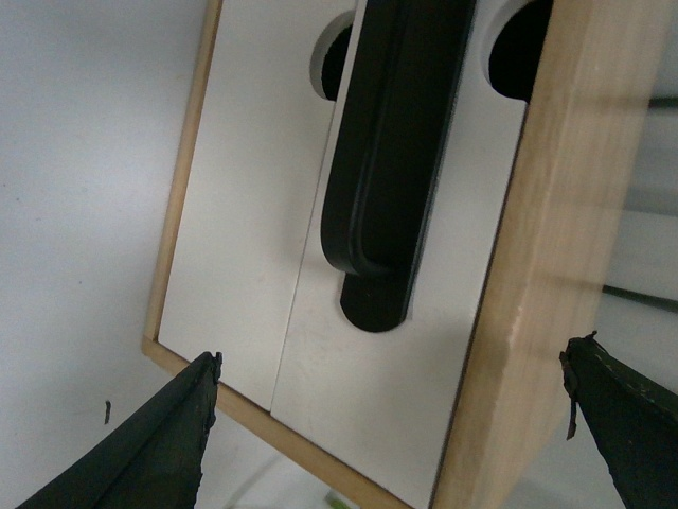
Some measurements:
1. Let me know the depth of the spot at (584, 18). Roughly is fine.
around 124mm
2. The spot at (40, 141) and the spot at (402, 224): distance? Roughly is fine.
around 183mm
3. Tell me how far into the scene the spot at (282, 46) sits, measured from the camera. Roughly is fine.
around 206mm
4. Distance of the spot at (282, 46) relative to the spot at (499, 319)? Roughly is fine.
around 165mm
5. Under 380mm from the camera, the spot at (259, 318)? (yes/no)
yes
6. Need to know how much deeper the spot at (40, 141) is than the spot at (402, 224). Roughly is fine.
around 61mm
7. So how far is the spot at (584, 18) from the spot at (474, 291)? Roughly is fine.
around 87mm
